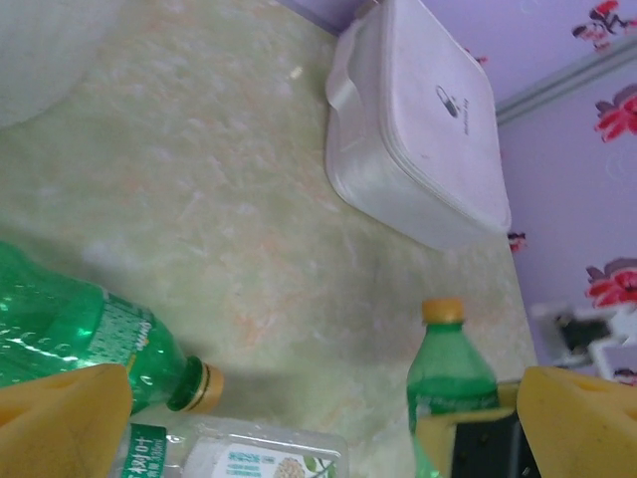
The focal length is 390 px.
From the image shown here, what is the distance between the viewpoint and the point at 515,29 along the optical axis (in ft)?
1.851

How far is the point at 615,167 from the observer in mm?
621

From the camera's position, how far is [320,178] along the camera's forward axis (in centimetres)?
39.9

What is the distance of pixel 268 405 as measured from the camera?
11.40 inches

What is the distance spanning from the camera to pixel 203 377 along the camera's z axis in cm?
23.3

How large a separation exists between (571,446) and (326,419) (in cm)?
27.3

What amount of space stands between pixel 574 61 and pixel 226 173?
0.642 meters

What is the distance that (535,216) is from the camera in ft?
2.308

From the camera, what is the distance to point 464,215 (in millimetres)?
406

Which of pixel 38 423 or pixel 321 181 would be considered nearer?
pixel 38 423

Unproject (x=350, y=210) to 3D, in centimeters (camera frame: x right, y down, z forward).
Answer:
(3.4, -3.0, 41.6)

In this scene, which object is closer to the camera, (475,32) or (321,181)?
(321,181)

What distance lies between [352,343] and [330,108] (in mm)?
249

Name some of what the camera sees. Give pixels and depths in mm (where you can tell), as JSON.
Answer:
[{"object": "clear bottle", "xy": [229, 453]}, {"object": "flat white lidded box", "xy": [418, 119], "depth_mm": 374}]

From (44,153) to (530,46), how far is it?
2.173 feet

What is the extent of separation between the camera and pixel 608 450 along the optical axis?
6.5 cm

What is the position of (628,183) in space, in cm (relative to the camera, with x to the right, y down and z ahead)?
(48.6, -8.6, 60.7)

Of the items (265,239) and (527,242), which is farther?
(527,242)
